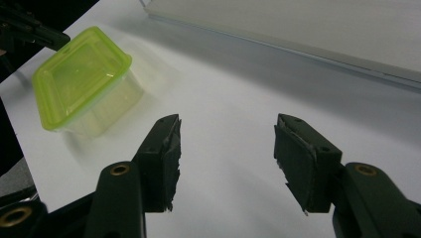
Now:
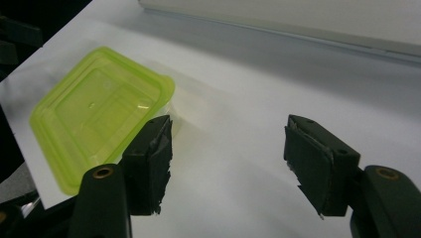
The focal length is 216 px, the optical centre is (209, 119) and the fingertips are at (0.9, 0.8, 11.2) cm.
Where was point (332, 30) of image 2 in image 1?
[331, 49]
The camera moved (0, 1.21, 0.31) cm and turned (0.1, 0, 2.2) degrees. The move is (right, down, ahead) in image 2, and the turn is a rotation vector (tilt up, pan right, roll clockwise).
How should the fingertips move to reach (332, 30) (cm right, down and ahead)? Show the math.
Same point in image 1: (331, 49)
Lens distortion: small
With the camera's turn undone = (331, 49) rotated by (-0.1, 0, -2.2) degrees = (328, 45)
Parallax in y = 45 − 30 = 15 px
Pixels from centre = 45 − 119 = -74 px
Depth = (focal length × move down − pixels from centre × move ahead) / parallax = (216 × 1.21 − (-74) × 0.31) / 15 = (261.36 − (-22.94)) / 15 = 284.3 / 15 = 19.0 cm
Right of the camera = (x − centre x) × depth / focal length = (332 − 209) × 19.0 / 216 = 10.8 cm
Down from the camera = (y − centre y) × depth / focal length = (30 − 119) × 19.0 / 216 = -7.8 cm
Offset = (right, down, depth) − fingertips = (10.8, -7.8, 19.0) − (0.9, 0.8, 11.2) = (9.9, -8.6, 7.8) cm
Between the fingers? no
